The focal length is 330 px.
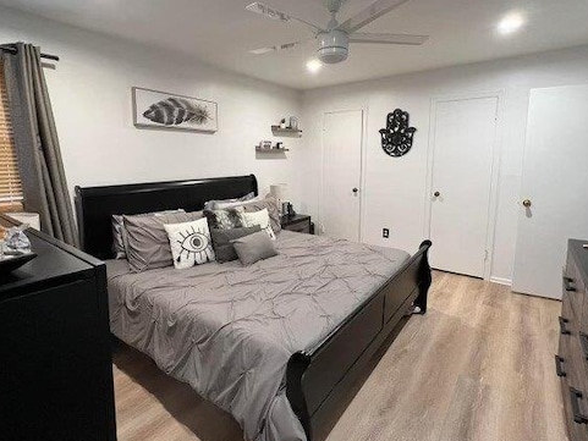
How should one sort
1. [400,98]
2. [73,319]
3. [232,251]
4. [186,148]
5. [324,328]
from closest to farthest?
[73,319] → [324,328] → [232,251] → [186,148] → [400,98]

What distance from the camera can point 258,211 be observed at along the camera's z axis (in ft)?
10.6

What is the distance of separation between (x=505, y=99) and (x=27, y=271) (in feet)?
13.7

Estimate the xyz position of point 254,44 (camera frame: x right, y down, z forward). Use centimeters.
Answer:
(-36, -160, 288)

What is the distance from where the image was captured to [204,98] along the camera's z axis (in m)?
3.52

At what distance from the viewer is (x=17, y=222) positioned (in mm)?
1926

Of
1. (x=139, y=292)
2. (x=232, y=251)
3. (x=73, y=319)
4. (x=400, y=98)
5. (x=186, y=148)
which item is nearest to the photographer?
(x=73, y=319)

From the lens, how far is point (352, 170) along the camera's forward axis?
15.3ft

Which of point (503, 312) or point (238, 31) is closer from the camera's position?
point (238, 31)

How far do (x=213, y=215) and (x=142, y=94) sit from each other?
1.30m

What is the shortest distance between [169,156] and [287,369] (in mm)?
2538

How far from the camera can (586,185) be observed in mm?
3059

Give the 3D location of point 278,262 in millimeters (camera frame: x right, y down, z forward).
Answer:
(-132, 326, 2715)

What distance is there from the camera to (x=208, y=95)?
3.55 metres

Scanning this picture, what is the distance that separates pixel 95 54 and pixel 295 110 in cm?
283

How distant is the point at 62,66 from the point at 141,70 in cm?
63

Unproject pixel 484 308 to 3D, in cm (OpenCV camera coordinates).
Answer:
(180, 82, 322)

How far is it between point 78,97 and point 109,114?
26cm

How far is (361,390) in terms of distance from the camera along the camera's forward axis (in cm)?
217

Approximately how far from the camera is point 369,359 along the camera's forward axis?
7.35 ft

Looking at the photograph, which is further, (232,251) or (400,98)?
(400,98)

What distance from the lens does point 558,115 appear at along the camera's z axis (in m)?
3.05

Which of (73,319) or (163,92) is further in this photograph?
(163,92)
